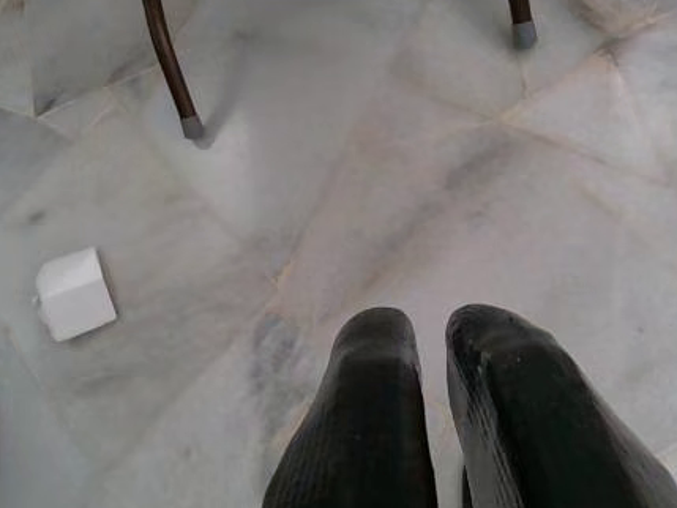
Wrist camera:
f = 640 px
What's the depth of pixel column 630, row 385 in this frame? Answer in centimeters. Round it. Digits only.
61
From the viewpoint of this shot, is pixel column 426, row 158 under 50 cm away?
No
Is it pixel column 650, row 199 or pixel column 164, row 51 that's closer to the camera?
pixel column 650, row 199
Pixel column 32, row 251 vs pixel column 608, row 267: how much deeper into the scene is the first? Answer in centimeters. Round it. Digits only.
22
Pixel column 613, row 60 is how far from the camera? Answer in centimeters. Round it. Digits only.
69
